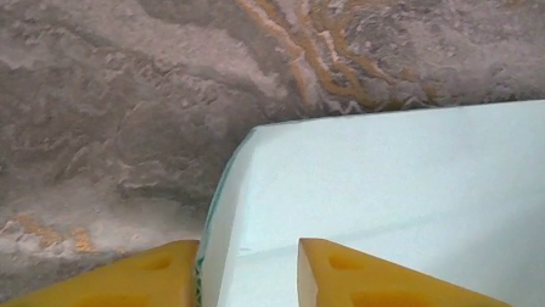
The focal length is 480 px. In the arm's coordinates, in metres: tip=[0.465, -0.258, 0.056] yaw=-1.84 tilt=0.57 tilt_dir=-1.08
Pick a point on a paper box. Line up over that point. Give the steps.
Paper box: pixel (494, 199)
Spot straight below the gripper: (192, 214)
Offset right in the image: about 0.115 m
Offset up in the image: about -0.011 m (as if seen from straight overhead; perspective puts the point's pixel above the landing spot)
Image right, in the arm's axes = (cos(yaw), sin(yaw)) = (cos(-1.84), sin(-1.84)) = (-0.266, -0.964)
Image up, in the arm's axes = (-sin(yaw), cos(yaw)) = (0.964, -0.266)
Move = offset right * image right + offset up * image up = 0.115 * (-0.266, -0.964) + (-0.011) * (0.964, -0.266) = (-0.041, -0.108) m
Target = tip + move = (0.465, -0.258) + (-0.041, -0.108) = (0.424, -0.366) m
Length of the move = sqrt((-0.041)^2 + (-0.108)^2) = 0.116 m
Lined up already (within 0.02 m)? 0.116 >= 0.02, so no
